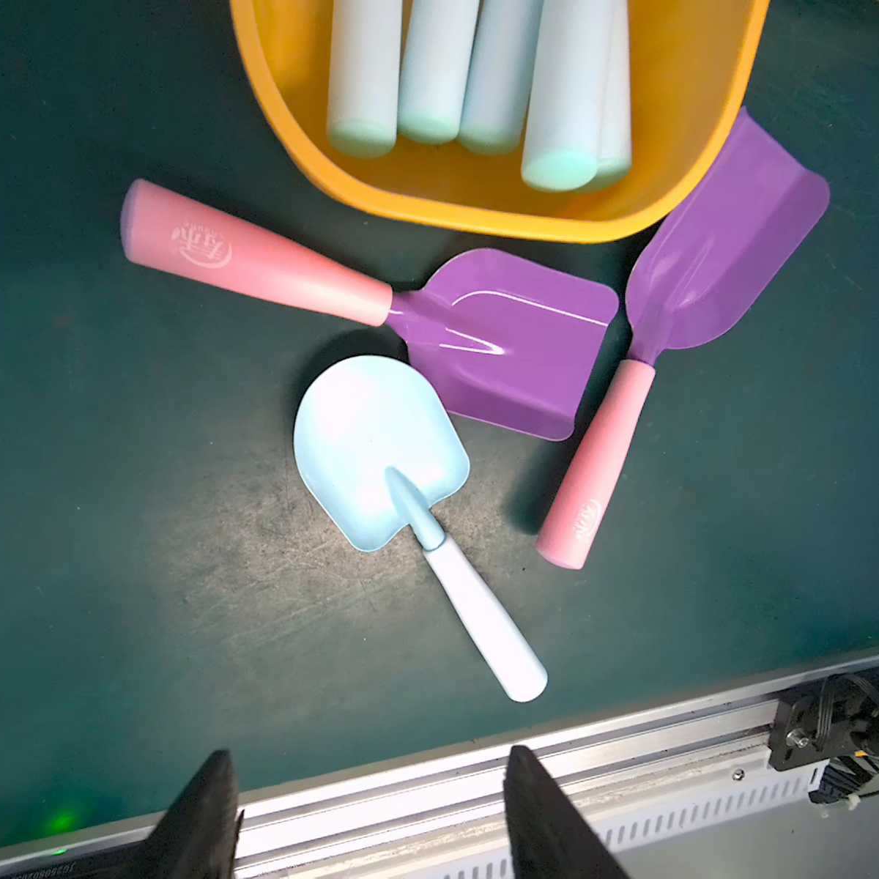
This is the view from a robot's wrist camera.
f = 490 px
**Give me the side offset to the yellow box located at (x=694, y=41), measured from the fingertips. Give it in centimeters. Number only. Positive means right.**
11.4

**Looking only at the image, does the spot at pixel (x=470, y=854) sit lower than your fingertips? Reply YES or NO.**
YES.

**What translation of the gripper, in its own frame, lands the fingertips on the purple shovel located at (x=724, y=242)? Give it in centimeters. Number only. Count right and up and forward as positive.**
17.2, 6.9, 19.7

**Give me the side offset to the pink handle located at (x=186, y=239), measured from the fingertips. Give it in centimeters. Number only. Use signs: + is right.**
-6.6

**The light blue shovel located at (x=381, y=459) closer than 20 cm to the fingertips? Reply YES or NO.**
YES.

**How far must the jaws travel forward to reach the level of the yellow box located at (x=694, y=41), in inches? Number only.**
6.1

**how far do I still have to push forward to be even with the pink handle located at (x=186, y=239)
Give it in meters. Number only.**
0.125

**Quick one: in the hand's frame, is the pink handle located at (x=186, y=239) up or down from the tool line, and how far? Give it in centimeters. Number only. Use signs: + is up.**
7.5

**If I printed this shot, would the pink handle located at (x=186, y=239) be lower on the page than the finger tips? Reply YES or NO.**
NO.

